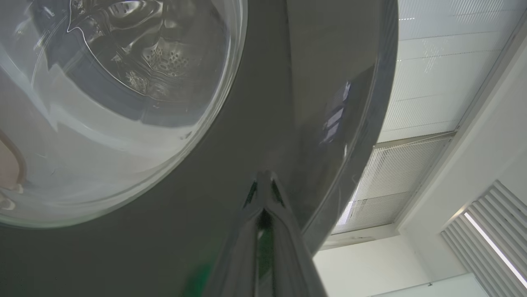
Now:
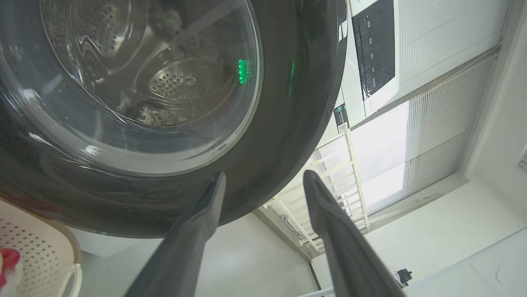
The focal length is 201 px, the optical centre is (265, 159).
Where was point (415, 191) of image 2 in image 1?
[353, 229]
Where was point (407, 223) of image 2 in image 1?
[338, 254]
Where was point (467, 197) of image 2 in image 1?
[393, 247]
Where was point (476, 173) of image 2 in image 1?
[406, 230]
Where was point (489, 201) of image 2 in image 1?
[409, 256]
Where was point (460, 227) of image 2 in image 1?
[379, 270]
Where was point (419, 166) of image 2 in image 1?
[363, 209]
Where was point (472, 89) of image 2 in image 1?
[424, 159]
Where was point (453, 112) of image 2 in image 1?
[403, 172]
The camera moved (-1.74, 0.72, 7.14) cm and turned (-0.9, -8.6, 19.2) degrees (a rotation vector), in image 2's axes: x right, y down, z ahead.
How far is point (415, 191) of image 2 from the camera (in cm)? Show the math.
Match in image 1: (353, 229)
Lens distortion: small
With the camera's turn undone = (353, 229) rotated by (0.9, 8.6, -19.2) degrees = (411, 191)
Disparity in x = 411 - 415 = -4 px, too small to triangulate
Depth ≈ 253.4 cm
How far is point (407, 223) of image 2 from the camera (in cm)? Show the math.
Match in image 1: (338, 254)
Lens distortion: small
With the camera's turn undone = (338, 254) rotated by (0.9, 8.6, -19.2) degrees = (403, 221)
Disparity in x = 403 - 407 = -4 px, too small to triangulate
Depth ≈ 234.2 cm
